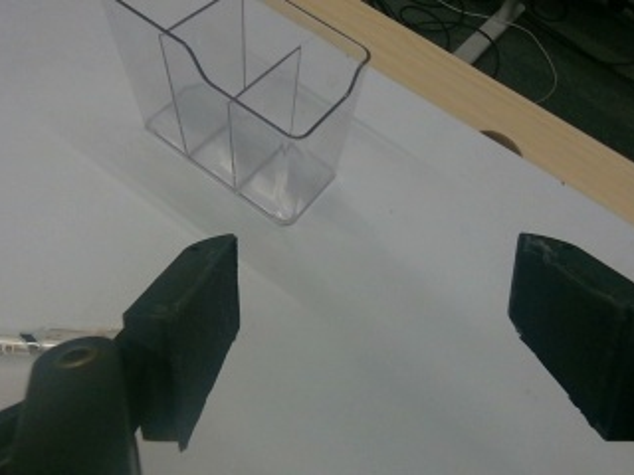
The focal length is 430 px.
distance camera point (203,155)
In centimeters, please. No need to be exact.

28 cm

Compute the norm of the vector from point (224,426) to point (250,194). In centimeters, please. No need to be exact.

14 cm

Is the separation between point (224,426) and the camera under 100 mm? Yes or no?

no

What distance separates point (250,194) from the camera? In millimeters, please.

280 mm

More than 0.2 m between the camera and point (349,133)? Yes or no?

yes

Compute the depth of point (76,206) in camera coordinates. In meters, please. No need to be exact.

0.27 m

